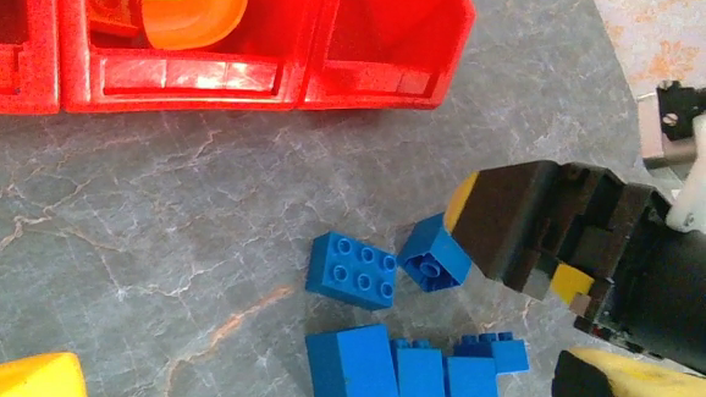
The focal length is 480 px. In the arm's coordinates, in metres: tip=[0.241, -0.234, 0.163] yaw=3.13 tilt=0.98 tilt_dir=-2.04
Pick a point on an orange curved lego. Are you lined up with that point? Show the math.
Orange curved lego: at (191, 16)
Spot straight below the gripper: (134, 386)
Offset right in the image ~ -0.003 m
Offset up in the image ~ 0.179 m
Image right, in the arm's axes = (cos(yaw), sin(yaw)) = (cos(3.13), sin(3.13)) = (-1.000, 0.012)
Image up, in the arm's axes = (-sin(yaw), cos(yaw)) = (-0.012, -1.000)
Move = offset right * image right + offset up * image up = -0.003 * (-1.000, 0.012) + 0.179 * (-0.012, -1.000) = (0.001, -0.179) m
Target = tip + move = (0.241, -0.234) + (0.001, -0.179) = (0.242, -0.413) m
Distance to move = sqrt(0.001**2 + (-0.179)**2) = 0.179 m
Lined up (within 0.02 m)? 0.179 >= 0.02, so no
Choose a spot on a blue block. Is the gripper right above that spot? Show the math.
Blue block: at (354, 273)
Spot straight below the gripper: (134, 386)
Offset right in the image ~ 0.107 m
Offset up in the image ~ 0.060 m
Image right, in the arm's axes = (cos(yaw), sin(yaw)) = (cos(3.13), sin(3.13)) = (-1.000, 0.012)
Image up, in the arm's axes = (-sin(yaw), cos(yaw)) = (-0.012, -1.000)
Move = offset right * image right + offset up * image up = 0.107 * (-1.000, 0.012) + 0.060 * (-0.012, -1.000) = (-0.108, -0.059) m
Target = tip + move = (0.241, -0.234) + (-0.108, -0.059) = (0.133, -0.293) m
Distance to move = sqrt((-0.108)**2 + (-0.059)**2) = 0.123 m
Lined up (within 0.02 m)? 0.123 >= 0.02, so no
